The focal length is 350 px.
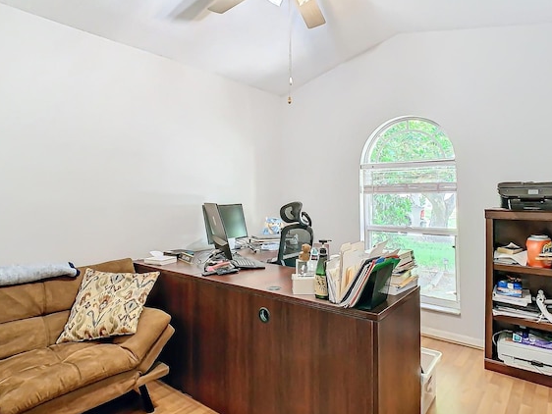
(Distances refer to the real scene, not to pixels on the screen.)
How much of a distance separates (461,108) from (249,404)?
9.42 ft

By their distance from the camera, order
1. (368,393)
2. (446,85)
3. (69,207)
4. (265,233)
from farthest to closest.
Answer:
(265,233)
(446,85)
(69,207)
(368,393)

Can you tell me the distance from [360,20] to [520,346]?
9.46 feet

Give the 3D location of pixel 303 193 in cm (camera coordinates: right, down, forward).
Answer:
(33, -16, 418)

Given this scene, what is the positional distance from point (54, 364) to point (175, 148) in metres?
1.91

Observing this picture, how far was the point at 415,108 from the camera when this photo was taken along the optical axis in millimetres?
3313

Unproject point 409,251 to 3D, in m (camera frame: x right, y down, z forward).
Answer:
(0.75, 0.25, 1.97)

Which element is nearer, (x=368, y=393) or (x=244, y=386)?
(x=368, y=393)

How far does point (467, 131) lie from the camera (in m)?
3.04

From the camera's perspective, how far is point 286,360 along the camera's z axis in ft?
6.07

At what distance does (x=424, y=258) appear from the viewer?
3470 millimetres

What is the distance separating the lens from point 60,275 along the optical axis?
233 cm

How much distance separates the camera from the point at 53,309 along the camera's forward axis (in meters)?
2.29

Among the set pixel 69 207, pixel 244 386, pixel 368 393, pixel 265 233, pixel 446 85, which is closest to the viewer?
pixel 368 393

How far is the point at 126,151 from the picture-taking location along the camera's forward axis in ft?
9.45

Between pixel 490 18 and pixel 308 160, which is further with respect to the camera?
pixel 308 160

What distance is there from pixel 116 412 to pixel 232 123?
2.69 m

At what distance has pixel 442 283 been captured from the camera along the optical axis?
3.38m

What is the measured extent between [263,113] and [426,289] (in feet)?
8.56

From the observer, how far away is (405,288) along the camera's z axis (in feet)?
6.05

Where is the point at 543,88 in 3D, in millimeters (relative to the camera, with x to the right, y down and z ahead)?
(2094, -926, 2686)

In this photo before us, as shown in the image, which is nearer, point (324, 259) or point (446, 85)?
point (324, 259)

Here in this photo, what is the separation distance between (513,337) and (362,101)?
2.49 m
